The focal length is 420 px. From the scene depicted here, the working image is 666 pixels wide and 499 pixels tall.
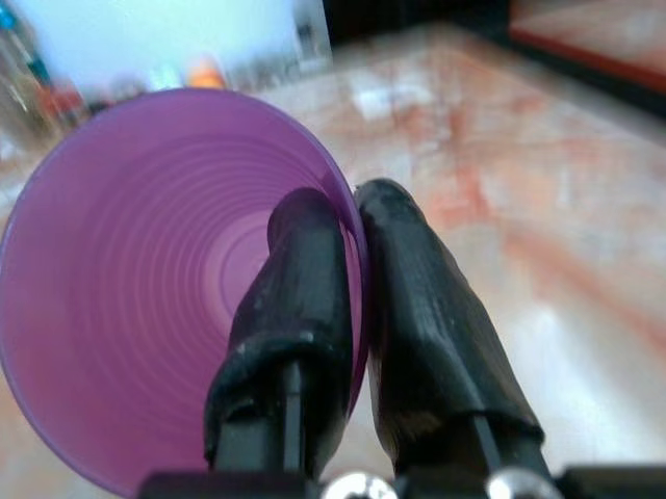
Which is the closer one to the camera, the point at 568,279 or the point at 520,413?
the point at 520,413

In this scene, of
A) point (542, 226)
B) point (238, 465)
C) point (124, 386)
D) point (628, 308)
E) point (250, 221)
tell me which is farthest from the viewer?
point (542, 226)

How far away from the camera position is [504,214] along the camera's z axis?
0.997 ft

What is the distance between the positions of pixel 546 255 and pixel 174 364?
231 millimetres

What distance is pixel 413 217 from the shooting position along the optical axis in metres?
0.077

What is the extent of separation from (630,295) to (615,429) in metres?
0.085

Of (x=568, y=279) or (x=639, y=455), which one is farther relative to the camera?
(x=568, y=279)

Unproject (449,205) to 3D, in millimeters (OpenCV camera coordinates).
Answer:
(94, -27, 328)

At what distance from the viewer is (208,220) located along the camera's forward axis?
0.461ft

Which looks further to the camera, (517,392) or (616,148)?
(616,148)

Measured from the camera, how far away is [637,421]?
0.559ft

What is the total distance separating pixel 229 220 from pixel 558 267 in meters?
0.204

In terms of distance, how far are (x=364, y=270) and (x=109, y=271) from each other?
83 mm

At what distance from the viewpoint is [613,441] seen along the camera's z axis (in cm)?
16.6

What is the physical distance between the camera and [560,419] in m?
0.178

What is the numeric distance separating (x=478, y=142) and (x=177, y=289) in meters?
0.345

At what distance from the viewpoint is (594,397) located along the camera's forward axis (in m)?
0.182

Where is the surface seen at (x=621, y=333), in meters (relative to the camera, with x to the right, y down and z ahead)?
(0.146, 0.047, 0.206)

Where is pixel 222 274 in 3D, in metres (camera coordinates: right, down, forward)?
(-0.038, 0.012, 0.149)

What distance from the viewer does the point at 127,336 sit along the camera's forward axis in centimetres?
11.6

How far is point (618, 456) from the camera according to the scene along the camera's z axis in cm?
16.2

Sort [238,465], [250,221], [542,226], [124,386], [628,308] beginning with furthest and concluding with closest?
[542,226] > [628,308] > [250,221] > [124,386] > [238,465]
